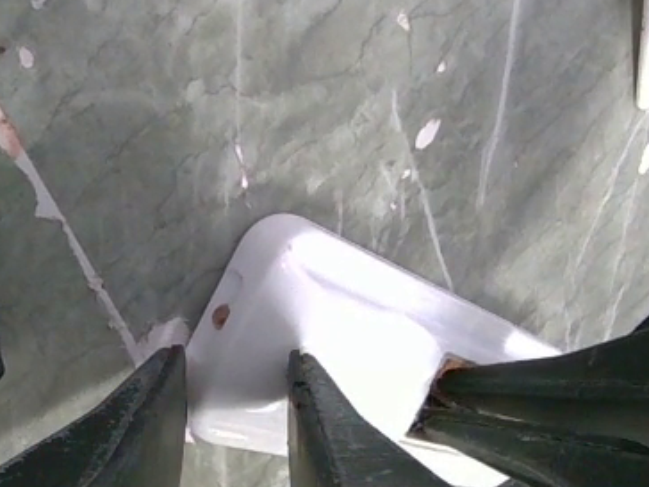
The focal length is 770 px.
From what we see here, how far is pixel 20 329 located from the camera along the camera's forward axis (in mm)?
134

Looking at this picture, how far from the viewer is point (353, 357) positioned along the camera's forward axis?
0.163 meters

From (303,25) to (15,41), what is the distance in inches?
2.22

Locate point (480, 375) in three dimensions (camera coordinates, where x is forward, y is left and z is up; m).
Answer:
(0.178, -0.035, -0.030)

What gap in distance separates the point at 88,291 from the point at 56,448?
53 mm

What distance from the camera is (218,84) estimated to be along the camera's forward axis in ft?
0.470

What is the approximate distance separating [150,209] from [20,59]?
36mm

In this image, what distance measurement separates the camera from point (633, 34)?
0.225m

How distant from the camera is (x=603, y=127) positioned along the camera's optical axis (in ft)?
0.762

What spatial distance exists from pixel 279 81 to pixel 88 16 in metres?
0.041

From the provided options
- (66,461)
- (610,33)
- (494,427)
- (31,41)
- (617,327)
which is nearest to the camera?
(66,461)

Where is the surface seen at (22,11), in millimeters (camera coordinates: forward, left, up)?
(116, 46, 35)

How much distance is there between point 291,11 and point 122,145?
4.2 centimetres

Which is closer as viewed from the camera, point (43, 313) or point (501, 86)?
point (43, 313)

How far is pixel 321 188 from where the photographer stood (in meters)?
0.168

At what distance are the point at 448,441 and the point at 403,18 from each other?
0.314 feet

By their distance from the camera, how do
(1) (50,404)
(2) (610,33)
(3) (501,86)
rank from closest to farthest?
(1) (50,404) → (3) (501,86) → (2) (610,33)

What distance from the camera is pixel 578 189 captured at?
0.236 meters

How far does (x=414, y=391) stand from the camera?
0.581 feet

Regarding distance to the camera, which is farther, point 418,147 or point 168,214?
point 418,147

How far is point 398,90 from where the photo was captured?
173mm

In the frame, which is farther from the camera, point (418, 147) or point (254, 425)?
point (418, 147)

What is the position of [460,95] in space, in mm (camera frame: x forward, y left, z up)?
(187, -32, 35)
